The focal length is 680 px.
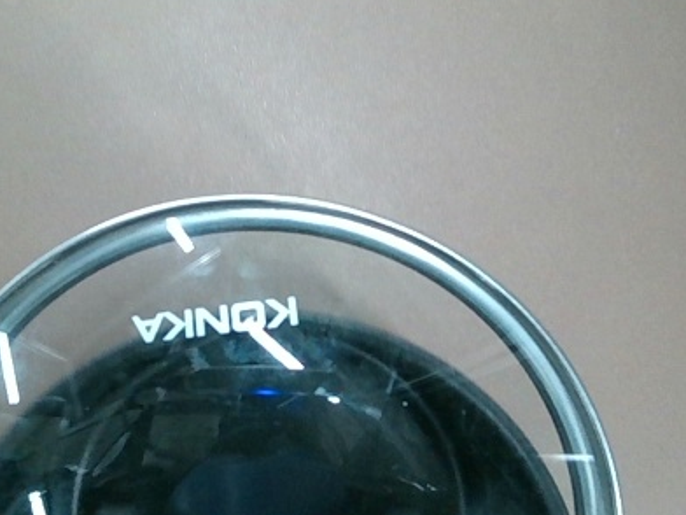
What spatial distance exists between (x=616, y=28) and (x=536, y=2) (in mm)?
33

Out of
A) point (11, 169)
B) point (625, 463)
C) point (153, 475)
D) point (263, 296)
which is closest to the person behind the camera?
point (153, 475)

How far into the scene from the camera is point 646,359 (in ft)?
0.883

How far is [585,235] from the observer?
26.8 centimetres

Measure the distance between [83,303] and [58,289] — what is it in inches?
1.28

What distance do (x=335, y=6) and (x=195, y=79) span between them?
0.196ft

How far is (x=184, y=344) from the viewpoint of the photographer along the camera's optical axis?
16.1 centimetres

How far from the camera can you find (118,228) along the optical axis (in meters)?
0.159

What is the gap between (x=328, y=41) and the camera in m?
0.260

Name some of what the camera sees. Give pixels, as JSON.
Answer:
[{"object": "glass lid", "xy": [259, 324]}]

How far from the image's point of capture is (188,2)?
0.255 meters

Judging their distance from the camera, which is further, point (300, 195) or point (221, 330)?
point (300, 195)

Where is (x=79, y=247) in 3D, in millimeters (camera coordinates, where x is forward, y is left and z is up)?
(158, 63, 2)

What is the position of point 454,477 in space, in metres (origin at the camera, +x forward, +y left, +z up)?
(0.162, -0.027, -0.053)

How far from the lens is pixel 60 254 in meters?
0.157

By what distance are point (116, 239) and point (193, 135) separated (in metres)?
0.104

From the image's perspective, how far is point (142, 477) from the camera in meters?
0.155
